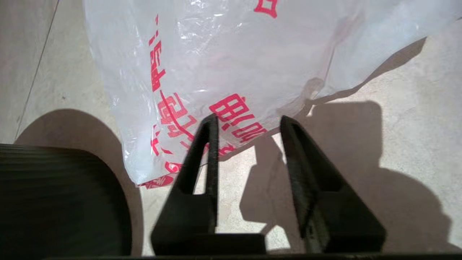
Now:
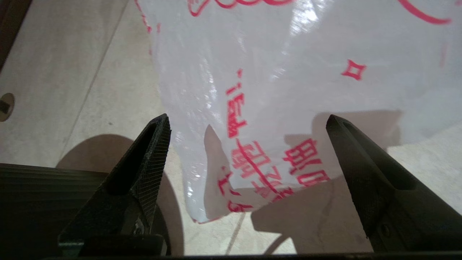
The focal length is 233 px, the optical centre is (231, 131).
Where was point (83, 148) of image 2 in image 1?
[39, 126]
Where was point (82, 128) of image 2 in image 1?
[35, 105]
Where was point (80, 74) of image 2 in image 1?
[28, 47]
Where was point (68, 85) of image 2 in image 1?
[16, 60]
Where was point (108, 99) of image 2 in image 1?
[59, 72]
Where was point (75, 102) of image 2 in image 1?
[25, 78]
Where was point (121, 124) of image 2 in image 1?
[75, 98]
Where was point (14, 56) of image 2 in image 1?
out of view
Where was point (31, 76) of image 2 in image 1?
out of view
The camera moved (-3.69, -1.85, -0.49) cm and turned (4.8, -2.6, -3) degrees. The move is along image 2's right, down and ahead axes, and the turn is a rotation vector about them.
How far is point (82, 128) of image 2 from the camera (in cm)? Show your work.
Match in image 1: (35, 105)
Lens distortion: small
Corrected for the turn = (35, 105) rotated by (-4.8, 2.6, 3) degrees = (55, 116)
Shift in x = 55 - 82 = -27 px
Pixels from centre = 55 - 231 = -176 px
Depth = (focal length · move right - pixels from centre · move ahead) / shift = (233 · (-3.69) - (-176) · (-0.49)) / (-27) = (-859.77 - 86.24) / (-27) = -946.01 / (-27) = 35.0 cm
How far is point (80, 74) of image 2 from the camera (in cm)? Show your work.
Match in image 1: (28, 47)
Lens distortion: small
Corrected for the turn = (28, 47) rotated by (-4.8, 2.6, 3) degrees = (55, 62)
Shift in x = 55 - 80 = -25 px
Pixels from centre = 55 - 231 = -176 px
Depth = (focal length · move right - pixels from centre · move ahead) / shift = (233 · (-3.69) - (-176) · (-0.49)) / (-25) = (-859.77 - 86.24) / (-25) = -946.01 / (-25) = 37.8 cm
